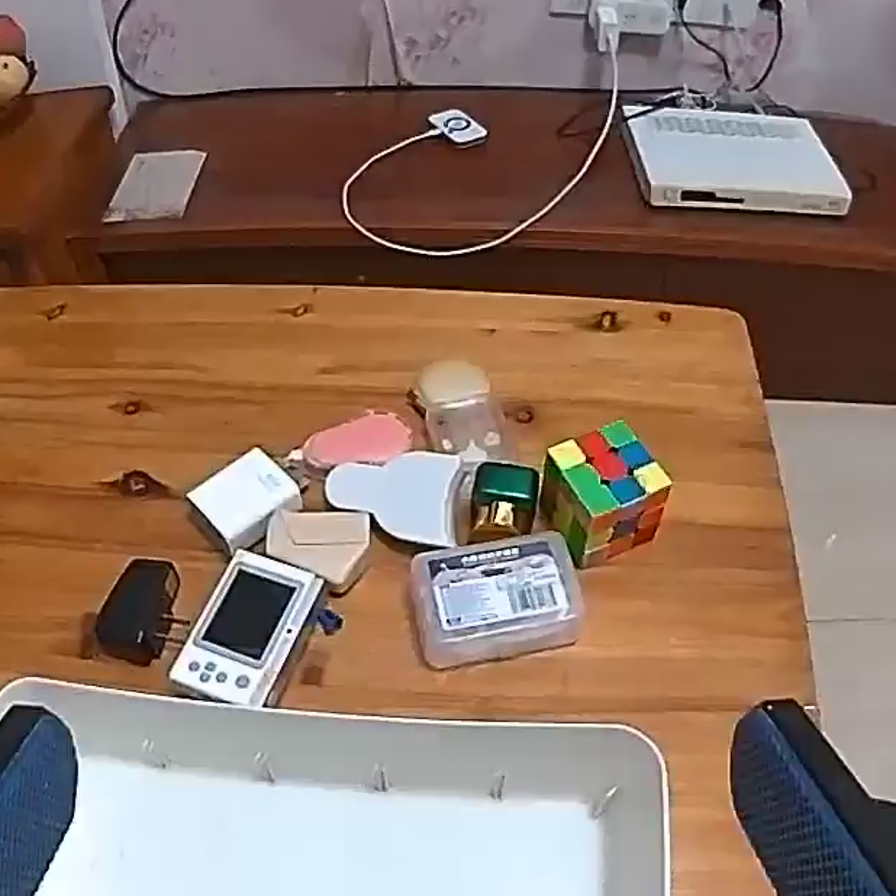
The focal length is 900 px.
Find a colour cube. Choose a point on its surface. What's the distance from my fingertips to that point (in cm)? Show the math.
Where the fingertips would meet: pixel (412, 713), depth ~ 12.9 cm
Colour cube: pixel (605, 484), depth ~ 47.8 cm
Ahead = object depth - fingertip depth = 47.8 - 12.9 = 34.9 cm
Right of the fingertips ~ 10.7 cm
Down from the fingertips ~ -2.7 cm
Total distance = sqrt(ahead**2 + right**2 + down**2) = sqrt(34.9**2 + 10.7**2 + (-2.7)**2) = 36.6 cm
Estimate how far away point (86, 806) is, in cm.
41.9
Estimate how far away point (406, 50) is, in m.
1.334
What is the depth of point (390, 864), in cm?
40.1
